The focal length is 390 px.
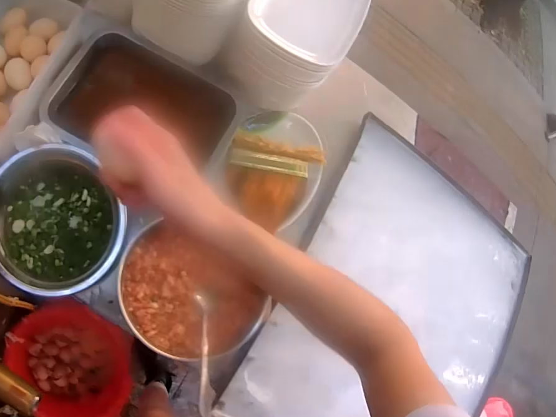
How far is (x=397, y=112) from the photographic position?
70.7cm

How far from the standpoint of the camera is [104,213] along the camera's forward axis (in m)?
0.466

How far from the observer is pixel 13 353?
30.74 inches

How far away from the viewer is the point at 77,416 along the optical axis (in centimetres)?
89.9

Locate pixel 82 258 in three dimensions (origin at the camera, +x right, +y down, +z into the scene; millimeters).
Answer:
(-253, 68, 456)

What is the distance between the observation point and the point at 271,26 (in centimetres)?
44.3

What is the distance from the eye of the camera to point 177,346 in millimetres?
423

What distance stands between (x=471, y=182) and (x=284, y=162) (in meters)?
0.441

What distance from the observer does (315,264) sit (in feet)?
1.101

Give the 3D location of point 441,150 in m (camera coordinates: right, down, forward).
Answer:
(0.339, -0.114, 0.736)

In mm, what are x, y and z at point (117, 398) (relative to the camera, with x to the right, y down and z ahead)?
(-416, 527, 889)

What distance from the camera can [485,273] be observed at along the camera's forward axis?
702mm

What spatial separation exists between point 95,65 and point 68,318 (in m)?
0.750

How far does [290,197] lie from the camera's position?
0.565 m
